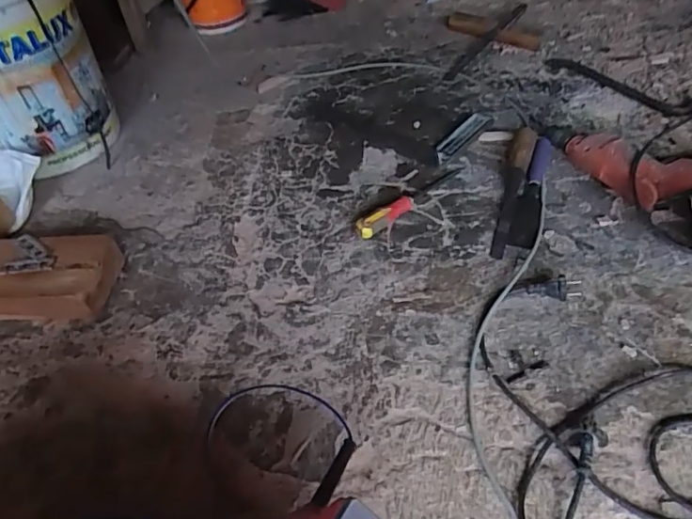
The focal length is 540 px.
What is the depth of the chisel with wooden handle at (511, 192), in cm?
85.9
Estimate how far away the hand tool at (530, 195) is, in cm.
86.1
